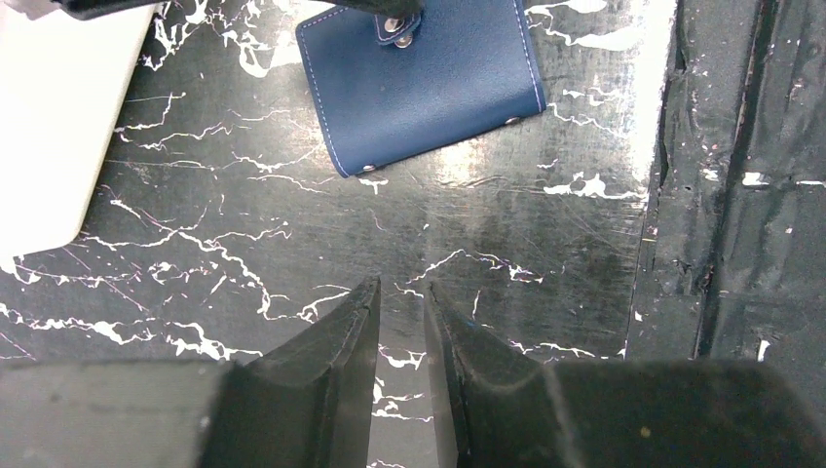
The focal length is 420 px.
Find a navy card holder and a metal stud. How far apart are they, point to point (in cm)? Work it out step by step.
Navy card holder: at (423, 78), depth ~ 19.0 cm
Metal stud: at (405, 41), depth ~ 18.8 cm
Difference in the image plane ~ 1.8 cm
Depth difference = 19.0 - 18.8 = 0.2 cm
Distance = sqrt(difference in the image plane**2 + depth difference**2) = sqrt(1.8**2 + 0.2**2) = 1.8 cm
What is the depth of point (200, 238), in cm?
26.9
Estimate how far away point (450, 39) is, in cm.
18.3
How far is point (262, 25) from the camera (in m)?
0.229
